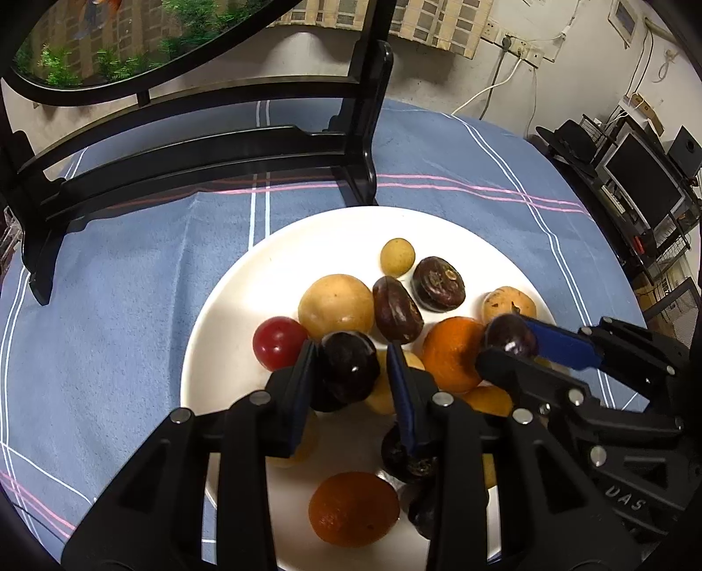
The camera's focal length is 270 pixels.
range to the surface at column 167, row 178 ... 18 cm
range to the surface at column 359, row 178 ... 21 cm
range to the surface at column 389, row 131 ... 30 cm
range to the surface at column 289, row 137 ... 20 cm
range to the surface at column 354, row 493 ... 9 cm
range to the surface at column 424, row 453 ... 7 cm
